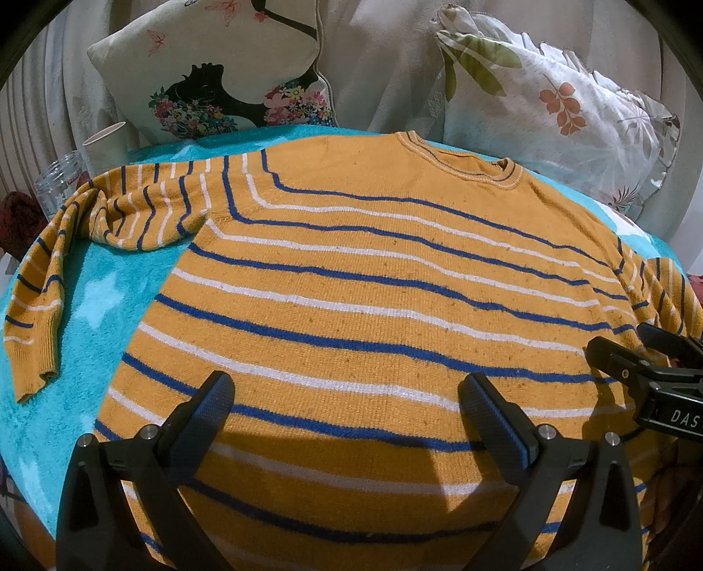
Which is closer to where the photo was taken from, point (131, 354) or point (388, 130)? point (131, 354)
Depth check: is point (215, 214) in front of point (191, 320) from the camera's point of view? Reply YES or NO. NO
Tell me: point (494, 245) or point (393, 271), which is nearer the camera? point (393, 271)
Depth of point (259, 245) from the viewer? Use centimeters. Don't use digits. sixteen centimetres
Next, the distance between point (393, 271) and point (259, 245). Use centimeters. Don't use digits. eight centimetres
